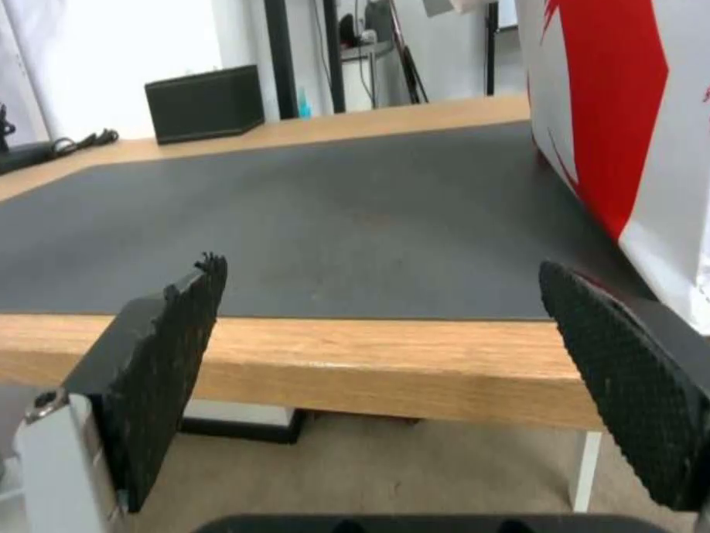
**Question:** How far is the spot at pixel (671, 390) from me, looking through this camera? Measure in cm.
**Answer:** ~7.6 cm

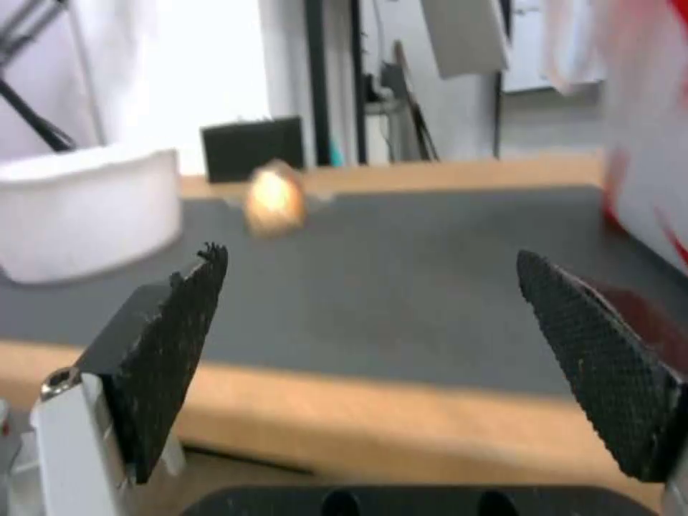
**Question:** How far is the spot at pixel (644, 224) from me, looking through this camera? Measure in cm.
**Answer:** ~26.6 cm

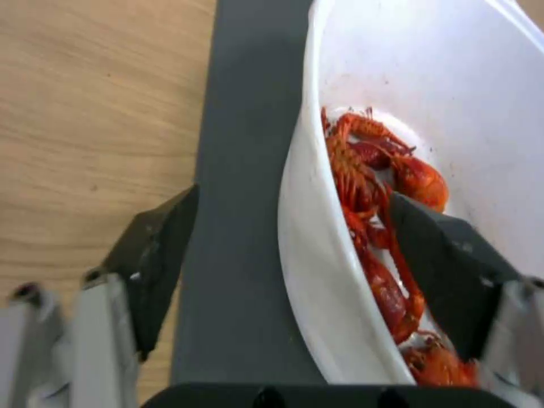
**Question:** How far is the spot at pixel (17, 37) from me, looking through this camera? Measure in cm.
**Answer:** ~18.0 cm

